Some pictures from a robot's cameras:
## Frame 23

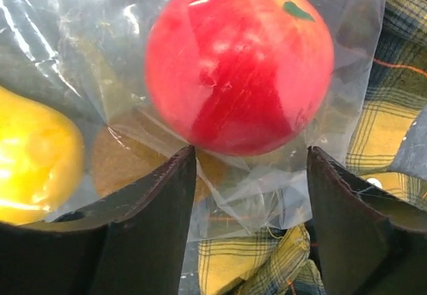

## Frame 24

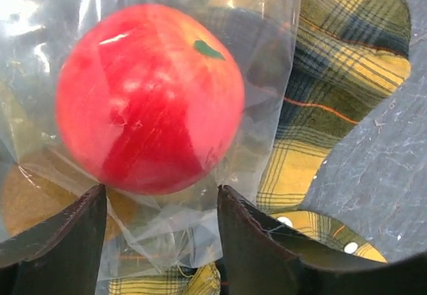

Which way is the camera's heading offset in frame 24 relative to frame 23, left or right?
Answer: Right.
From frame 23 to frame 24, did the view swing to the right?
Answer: Yes.
